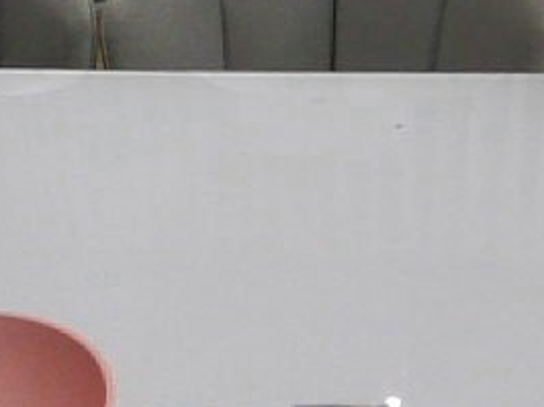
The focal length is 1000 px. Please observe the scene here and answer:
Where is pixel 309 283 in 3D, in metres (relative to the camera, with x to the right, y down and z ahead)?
(0.020, 0.043, 0.538)

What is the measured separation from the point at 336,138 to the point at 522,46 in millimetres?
356

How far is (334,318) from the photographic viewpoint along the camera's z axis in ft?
1.656

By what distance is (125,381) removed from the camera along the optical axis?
1.498ft

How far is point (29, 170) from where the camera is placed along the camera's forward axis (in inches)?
27.07

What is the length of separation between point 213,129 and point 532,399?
375 mm

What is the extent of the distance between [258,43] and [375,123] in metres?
0.415

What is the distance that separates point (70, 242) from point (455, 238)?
0.223 meters

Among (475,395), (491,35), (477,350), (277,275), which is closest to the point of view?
(475,395)

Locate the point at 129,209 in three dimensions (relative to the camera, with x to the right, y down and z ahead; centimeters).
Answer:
(-8.9, 0.4, 62.5)

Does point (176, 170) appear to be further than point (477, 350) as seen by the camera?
Yes

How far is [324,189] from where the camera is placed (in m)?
0.650

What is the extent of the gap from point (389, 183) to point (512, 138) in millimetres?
121

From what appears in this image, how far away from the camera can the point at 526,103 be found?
79.2cm

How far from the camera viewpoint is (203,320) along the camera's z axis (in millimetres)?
504

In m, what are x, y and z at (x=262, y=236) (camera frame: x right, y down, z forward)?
(-0.005, 0.019, 0.590)

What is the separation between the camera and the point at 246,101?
0.813 meters

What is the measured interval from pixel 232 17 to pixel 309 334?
27.56 inches

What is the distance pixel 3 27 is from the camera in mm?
1139

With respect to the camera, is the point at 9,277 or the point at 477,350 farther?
the point at 9,277

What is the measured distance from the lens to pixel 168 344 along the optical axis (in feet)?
1.584

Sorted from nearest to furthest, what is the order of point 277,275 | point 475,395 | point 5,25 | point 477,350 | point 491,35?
point 475,395 < point 477,350 < point 277,275 < point 491,35 < point 5,25
